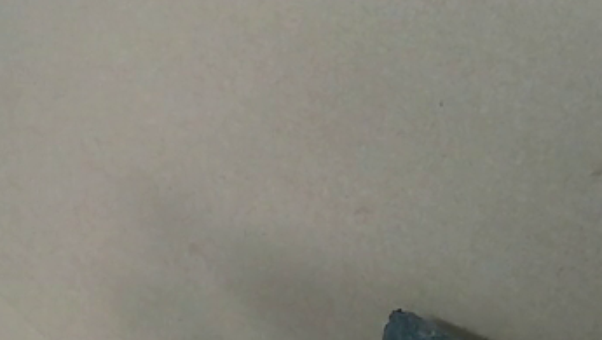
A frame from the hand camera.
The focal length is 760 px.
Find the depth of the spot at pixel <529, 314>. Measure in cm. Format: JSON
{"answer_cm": 14.3}
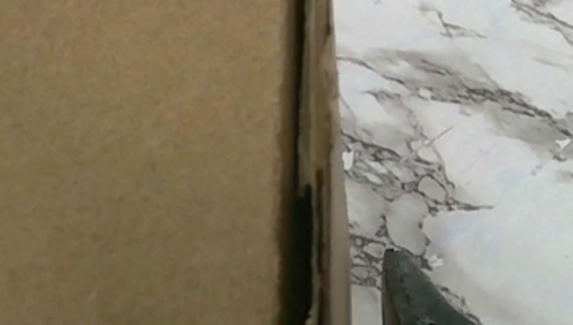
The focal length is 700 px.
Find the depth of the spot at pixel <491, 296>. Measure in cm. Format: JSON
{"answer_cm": 23.6}
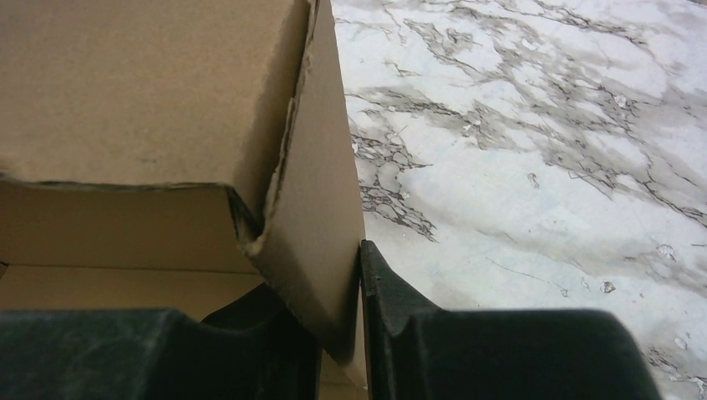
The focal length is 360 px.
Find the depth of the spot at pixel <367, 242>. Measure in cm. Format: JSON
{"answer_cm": 14.3}
